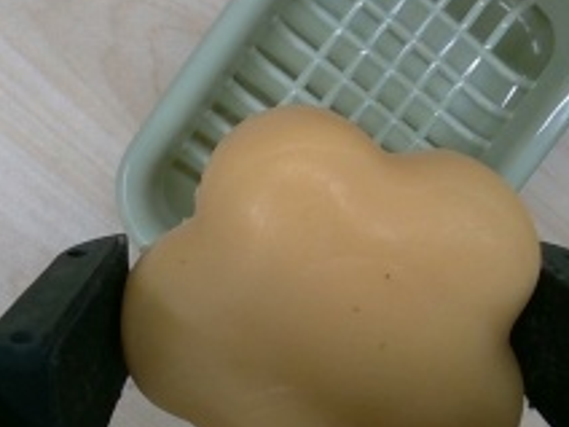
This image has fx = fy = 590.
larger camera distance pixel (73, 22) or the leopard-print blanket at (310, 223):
not in view
real distance the flower-shaped soap bar at (328, 320) to pixel (567, 406):
35 mm
